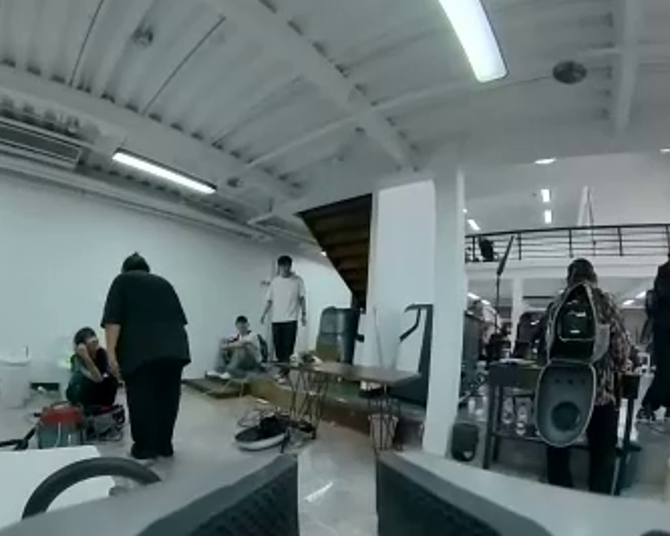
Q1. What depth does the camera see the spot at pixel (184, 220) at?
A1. It's 4.54 meters away.

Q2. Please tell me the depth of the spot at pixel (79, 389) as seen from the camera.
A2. Somewhere near 2.11 meters.

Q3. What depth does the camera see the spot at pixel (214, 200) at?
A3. I'd say 4.66 meters.

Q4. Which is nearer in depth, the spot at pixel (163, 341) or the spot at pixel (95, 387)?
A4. The spot at pixel (163, 341) is closer to the camera.

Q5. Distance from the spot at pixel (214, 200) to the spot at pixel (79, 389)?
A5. About 3.34 meters apart.

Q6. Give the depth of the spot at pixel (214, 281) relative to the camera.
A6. Depth: 4.87 meters.

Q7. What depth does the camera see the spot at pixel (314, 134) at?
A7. Depth: 2.65 meters.

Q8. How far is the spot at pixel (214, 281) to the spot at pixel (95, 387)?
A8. roughly 2.80 meters

